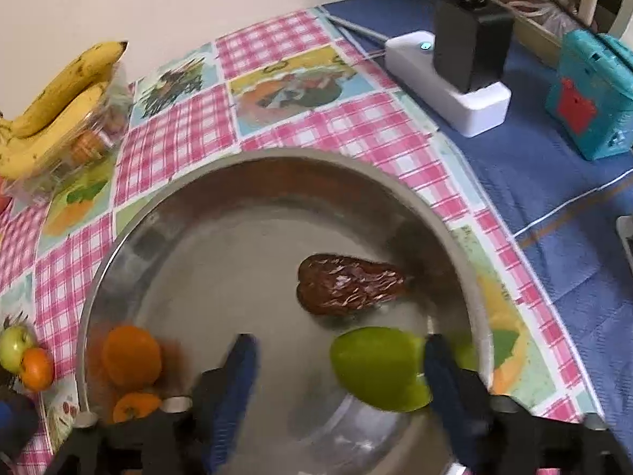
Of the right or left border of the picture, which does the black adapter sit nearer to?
right
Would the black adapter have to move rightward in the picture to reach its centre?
no
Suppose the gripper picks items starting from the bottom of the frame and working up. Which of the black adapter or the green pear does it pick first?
the green pear
